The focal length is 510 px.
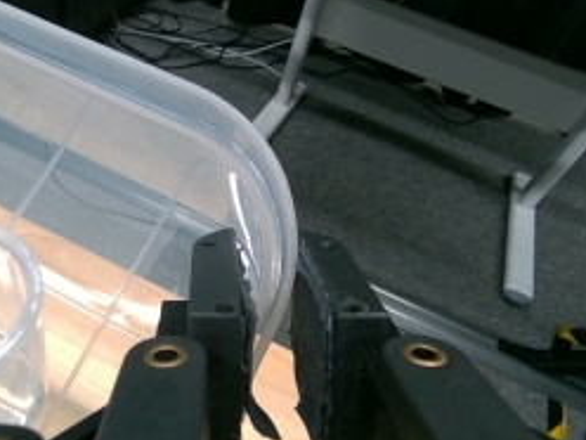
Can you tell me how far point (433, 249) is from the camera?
136.6 cm

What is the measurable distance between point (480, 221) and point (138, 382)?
1.524 m

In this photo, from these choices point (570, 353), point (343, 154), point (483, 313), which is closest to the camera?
point (570, 353)

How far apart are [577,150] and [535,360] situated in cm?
55.7

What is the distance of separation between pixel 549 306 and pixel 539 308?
0.111 ft

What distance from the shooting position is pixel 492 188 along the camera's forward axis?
5.270 feet

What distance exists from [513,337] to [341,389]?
4.234 ft

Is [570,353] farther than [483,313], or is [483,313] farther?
[483,313]

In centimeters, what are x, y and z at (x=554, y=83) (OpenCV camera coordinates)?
(62.7, -32.9, 135.4)

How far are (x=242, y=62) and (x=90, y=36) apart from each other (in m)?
0.487

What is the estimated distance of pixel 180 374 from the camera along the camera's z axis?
64 mm

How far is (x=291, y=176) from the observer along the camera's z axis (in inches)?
55.27

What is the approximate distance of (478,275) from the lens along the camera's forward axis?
1350 mm

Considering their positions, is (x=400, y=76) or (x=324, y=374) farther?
(x=400, y=76)

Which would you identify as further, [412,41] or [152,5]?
[152,5]

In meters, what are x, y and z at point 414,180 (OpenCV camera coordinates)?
(0.339, -0.110, 1.530)

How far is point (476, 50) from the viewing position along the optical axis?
1.358 m

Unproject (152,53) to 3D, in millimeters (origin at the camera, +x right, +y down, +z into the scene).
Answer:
(-449, -530, 1602)

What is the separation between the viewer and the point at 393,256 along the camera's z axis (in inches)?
51.54

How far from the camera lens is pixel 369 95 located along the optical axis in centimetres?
177.4

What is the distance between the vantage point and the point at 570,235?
155.9 centimetres

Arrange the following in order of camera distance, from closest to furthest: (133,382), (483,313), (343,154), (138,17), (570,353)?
(133,382), (570,353), (483,313), (343,154), (138,17)

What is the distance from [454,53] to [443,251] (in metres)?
0.504
